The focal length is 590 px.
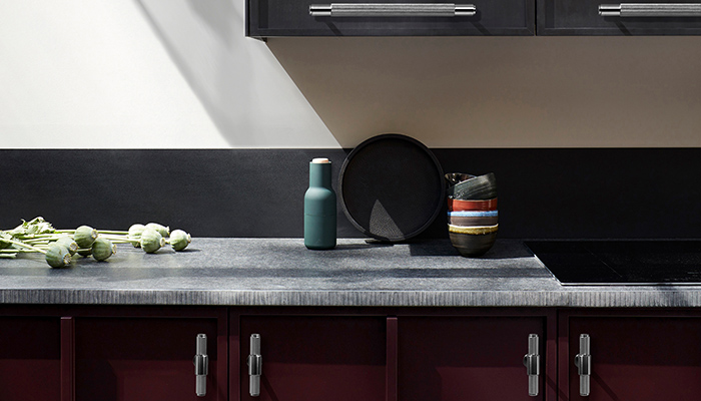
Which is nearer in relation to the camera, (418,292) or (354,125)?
(418,292)

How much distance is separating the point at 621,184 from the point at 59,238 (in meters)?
1.85

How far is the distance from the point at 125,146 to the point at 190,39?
17.4 inches

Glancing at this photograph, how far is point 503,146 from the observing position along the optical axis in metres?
2.06

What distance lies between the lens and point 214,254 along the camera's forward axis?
179cm

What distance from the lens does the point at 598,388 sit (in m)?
1.37

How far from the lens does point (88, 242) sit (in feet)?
5.45

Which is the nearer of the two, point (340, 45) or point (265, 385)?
point (265, 385)

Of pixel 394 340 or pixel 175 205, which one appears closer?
pixel 394 340

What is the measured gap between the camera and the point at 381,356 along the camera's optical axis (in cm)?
139

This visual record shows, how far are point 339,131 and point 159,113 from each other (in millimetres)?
640

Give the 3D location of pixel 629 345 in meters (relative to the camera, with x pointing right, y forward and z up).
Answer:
(0.65, 1.37, -0.34)

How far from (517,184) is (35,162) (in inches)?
67.0

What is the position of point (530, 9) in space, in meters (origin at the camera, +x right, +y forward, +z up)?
(0.49, 1.60, 0.52)

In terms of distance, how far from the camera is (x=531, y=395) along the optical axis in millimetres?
1370

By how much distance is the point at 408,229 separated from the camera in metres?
2.01

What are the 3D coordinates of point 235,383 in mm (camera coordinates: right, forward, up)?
(-271, 1386, -432)

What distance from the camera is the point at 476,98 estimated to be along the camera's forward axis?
205 cm

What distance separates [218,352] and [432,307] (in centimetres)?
51

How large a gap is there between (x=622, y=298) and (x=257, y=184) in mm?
1229

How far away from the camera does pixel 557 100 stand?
2.04m
